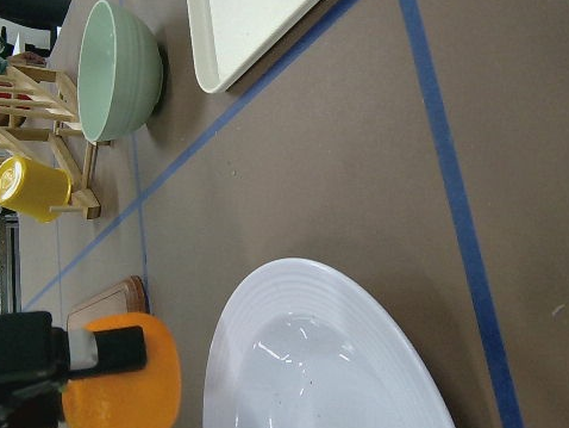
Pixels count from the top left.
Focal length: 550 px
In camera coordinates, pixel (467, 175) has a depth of 236 millimeters.
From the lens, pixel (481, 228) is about 230 millimeters away.
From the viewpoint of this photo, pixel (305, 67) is 336 millimeters away.
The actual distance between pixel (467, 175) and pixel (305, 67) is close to 141 millimeters.
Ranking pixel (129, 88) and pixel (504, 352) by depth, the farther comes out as pixel (129, 88).
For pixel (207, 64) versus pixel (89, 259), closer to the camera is pixel (207, 64).
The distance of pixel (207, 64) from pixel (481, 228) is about 274 millimeters.
